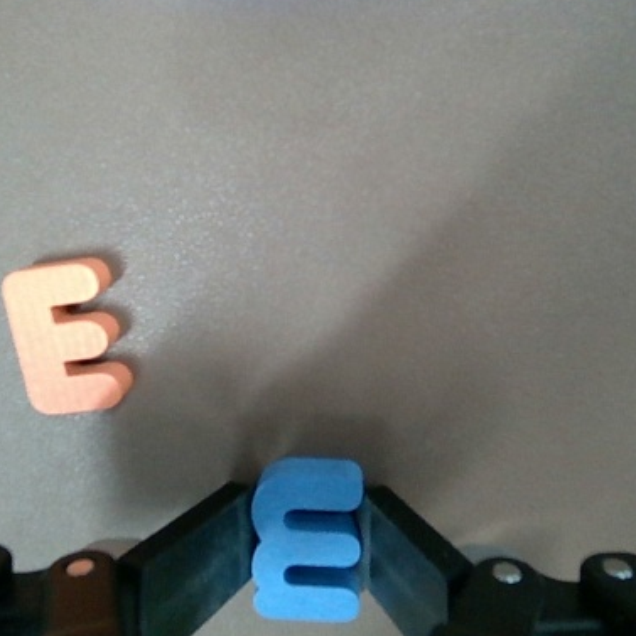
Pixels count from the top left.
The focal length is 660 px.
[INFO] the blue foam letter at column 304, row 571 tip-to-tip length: 4 centimetres
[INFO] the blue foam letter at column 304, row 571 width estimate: 2 centimetres
